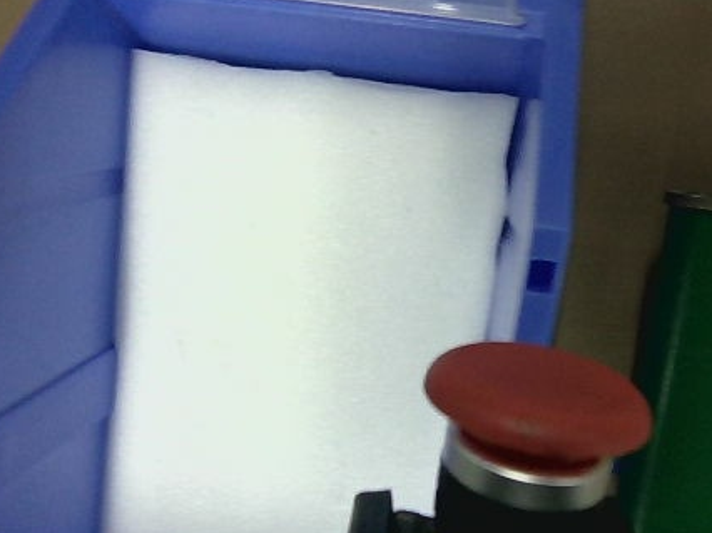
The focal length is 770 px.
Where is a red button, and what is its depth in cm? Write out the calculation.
Location: (539, 401)
Edge pixels: (427, 384), (651, 423)
Size in the image = sqrt((651 - 427)^2 + (423 - 384)^2) = 227 px
Real size: about 4.0 cm
Depth = focal length * real size / size in the image = 770 * 4.0 / 227 = 13.6 cm
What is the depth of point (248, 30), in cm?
32.5
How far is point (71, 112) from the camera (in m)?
0.306
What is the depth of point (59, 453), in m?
0.334
